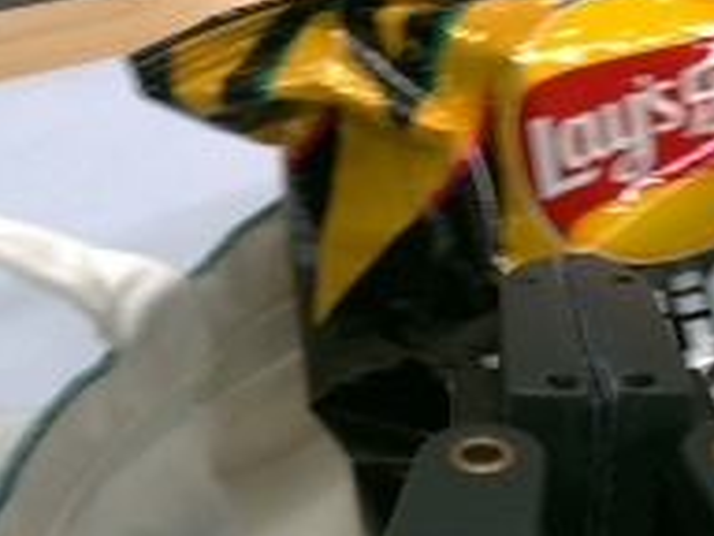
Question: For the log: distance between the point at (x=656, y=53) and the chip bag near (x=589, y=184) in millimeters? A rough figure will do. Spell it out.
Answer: Twenty-six millimetres.

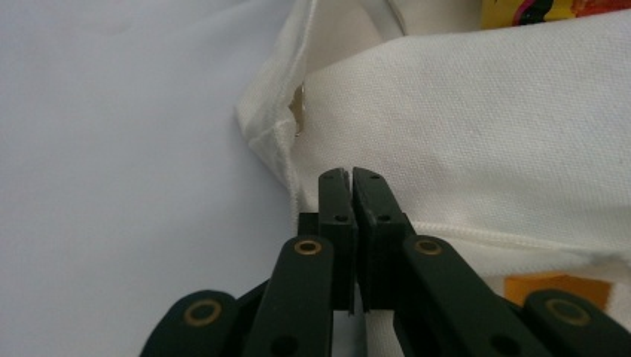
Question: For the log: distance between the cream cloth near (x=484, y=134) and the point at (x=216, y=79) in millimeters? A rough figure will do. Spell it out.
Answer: One hundred sixteen millimetres.

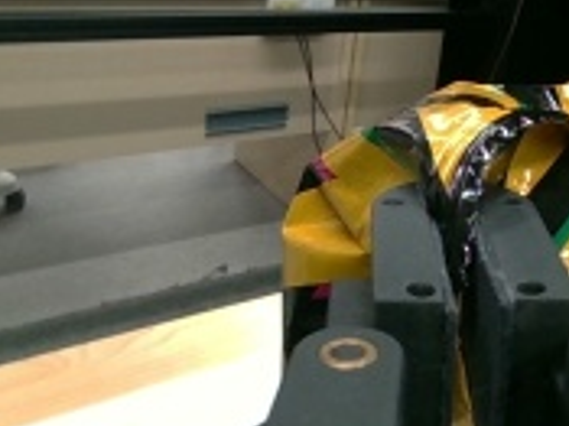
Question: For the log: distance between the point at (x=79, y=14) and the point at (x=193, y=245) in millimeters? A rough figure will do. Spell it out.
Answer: Eight hundred fifty-six millimetres.

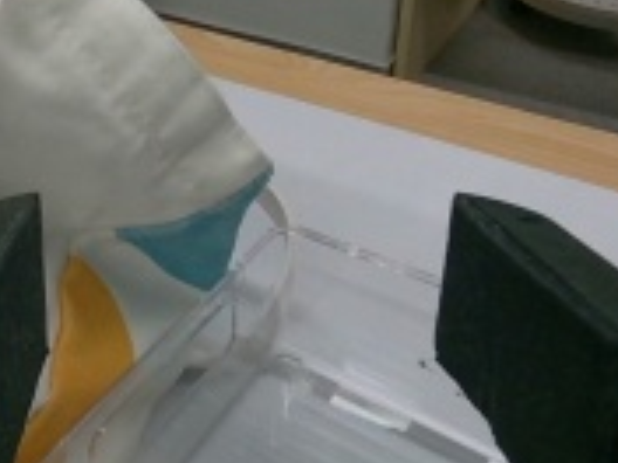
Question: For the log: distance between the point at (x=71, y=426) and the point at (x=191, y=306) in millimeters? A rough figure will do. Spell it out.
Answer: Sixty-six millimetres.

